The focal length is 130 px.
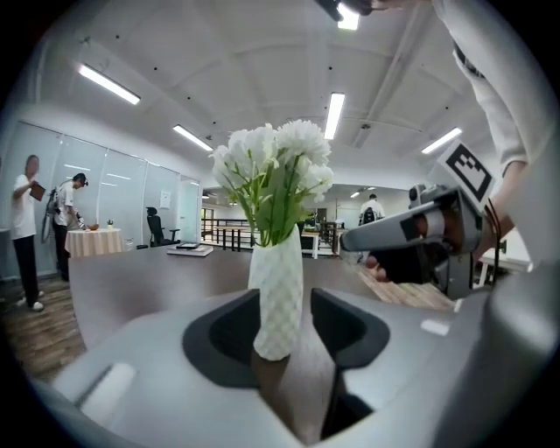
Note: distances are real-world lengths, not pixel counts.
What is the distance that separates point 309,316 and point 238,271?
34.6cm

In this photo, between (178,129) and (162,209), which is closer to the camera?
(178,129)

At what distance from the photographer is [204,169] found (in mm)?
4184

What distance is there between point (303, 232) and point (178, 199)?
3726 millimetres

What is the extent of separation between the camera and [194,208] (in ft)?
13.313

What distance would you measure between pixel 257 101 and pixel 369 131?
2.825 m

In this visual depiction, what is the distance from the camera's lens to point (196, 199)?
4.069 metres

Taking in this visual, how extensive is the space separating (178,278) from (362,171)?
4419 mm

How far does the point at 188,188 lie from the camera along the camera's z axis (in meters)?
3.753

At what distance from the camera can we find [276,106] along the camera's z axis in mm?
2491

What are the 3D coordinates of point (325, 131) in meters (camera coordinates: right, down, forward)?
(0.849, -1.839, 2.243)

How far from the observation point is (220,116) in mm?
2694

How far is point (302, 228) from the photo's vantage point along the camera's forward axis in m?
2.548

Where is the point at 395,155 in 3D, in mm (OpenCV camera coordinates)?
(3613, -2214, 3184)

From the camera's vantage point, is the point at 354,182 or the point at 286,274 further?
the point at 354,182

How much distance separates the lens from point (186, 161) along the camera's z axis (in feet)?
11.126

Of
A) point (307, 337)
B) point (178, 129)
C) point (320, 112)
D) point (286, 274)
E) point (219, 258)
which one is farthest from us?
point (320, 112)
